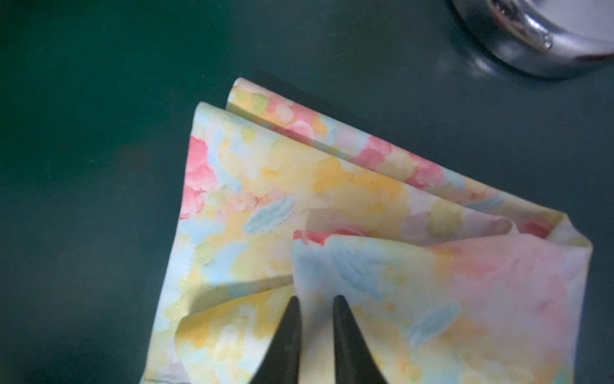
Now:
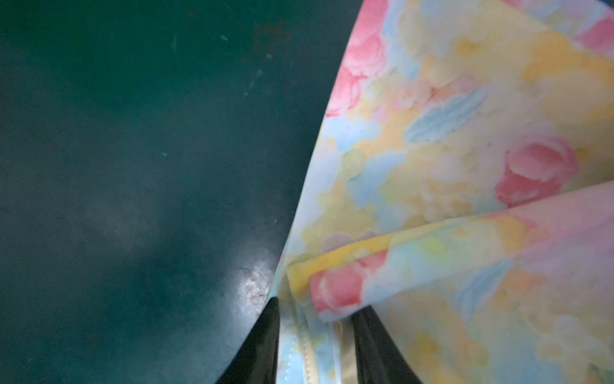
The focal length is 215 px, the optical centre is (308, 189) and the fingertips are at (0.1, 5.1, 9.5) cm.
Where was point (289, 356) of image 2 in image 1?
out of view
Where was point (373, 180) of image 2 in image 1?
[224, 264]
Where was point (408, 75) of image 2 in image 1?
[236, 189]
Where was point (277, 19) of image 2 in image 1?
[137, 144]
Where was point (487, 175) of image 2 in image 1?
[314, 253]
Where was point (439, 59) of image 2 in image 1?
[254, 179]
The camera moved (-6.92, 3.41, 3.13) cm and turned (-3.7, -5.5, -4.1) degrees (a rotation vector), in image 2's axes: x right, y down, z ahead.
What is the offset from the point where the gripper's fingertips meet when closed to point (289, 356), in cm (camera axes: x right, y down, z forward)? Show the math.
Match in image 1: out of view, so can't triangulate
Estimated depth ~ 9.5 cm
Right of the camera ~ -0.8 cm
Down from the camera ~ 6.8 cm
From the fingertips = (right, down, depth) - fingertips = (-0.8, 6.8, 9.5) - (0.1, 5.1, 9.5) = (-0.9, 1.7, 0.0) cm
Between the fingers? maybe
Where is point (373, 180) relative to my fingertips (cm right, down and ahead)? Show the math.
Match in image 1: (224, 264)
Lens distortion: small
Without the rotation = (224, 264) rotated by (3.7, 5.5, 4.1) degrees = (244, 241)
Disparity in x = 244 - 373 = -129 px
Pixels from centre = 244 - 308 = -64 px
Depth = (focal length * move right - pixels from centre * move ahead) / disparity = (215 * (-6.92) - (-64) * 3.13) / (-129) = (-1487.8 - (-200.32)) / (-129) = -1287.48 / (-129) = 10.0 cm
Right of the camera = (x - centre x) * depth / focal length = (373 - 308) * 10.0 / 215 = 3.0 cm
Down from the camera = (y - centre y) * depth / focal length = (180 - 189) * 10.0 / 215 = -0.4 cm
From the fingertips = (right, down, depth) - fingertips = (3.0, -0.4, 10.0) - (0.1, 5.1, 9.5) = (2.9, -5.5, 0.5) cm
Between the fingers? no
